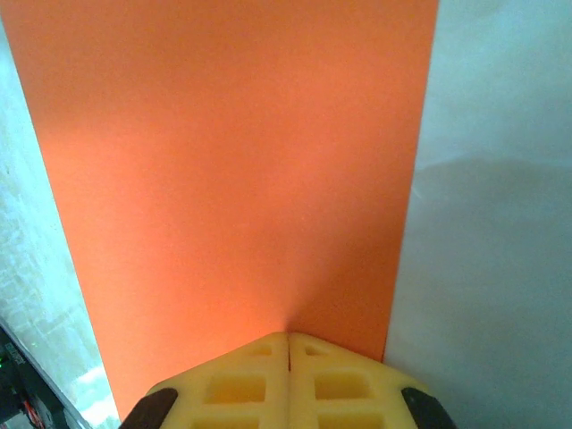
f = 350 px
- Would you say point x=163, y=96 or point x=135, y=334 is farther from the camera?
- Point x=135, y=334
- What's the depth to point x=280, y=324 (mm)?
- Approx. 92 millimeters
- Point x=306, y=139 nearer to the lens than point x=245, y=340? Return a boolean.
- True
